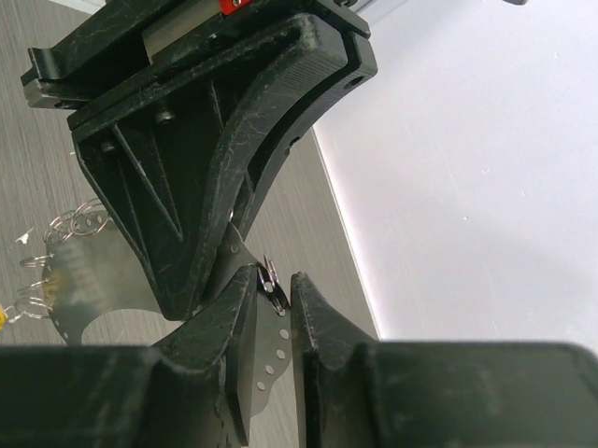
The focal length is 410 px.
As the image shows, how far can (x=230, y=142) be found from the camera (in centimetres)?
11.6

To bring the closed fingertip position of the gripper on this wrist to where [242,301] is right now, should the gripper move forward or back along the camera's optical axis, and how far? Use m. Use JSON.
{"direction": "back", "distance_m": 0.041}

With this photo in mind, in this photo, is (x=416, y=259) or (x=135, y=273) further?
(x=416, y=259)

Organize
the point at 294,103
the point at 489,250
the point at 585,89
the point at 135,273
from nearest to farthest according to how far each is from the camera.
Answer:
the point at 294,103, the point at 135,273, the point at 585,89, the point at 489,250

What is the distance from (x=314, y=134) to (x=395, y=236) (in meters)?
0.290

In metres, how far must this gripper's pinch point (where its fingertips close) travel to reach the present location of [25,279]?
0.359

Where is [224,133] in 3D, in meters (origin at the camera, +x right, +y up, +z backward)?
(-0.021, 0.026, -0.115)

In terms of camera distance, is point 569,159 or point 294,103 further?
point 569,159

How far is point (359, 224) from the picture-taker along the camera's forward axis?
883mm

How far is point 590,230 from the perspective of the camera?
64.8cm

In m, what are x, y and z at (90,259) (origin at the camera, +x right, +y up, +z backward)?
(-0.098, -0.017, -0.184)

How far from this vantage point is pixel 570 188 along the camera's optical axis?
66.0cm

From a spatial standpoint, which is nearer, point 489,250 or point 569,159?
point 569,159

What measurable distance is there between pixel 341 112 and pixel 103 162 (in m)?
0.803

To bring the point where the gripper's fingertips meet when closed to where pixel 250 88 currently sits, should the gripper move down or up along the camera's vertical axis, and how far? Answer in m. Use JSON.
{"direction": "up", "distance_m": 0.056}

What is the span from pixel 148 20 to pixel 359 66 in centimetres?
6.1

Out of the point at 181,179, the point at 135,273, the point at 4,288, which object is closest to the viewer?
the point at 181,179

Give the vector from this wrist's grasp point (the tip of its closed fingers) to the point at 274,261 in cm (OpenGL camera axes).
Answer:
(-3.2, -4.3, -52.6)

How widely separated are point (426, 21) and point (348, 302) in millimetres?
562

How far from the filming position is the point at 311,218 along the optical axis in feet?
2.611

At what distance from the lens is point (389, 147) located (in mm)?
837

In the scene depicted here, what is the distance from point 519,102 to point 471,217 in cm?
20.8

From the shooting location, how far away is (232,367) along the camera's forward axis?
8.0cm

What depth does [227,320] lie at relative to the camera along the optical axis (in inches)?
3.66

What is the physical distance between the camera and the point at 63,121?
47.0cm

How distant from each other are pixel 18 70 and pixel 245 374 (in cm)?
51.0

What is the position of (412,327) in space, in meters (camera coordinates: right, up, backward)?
(0.229, -0.209, -0.826)
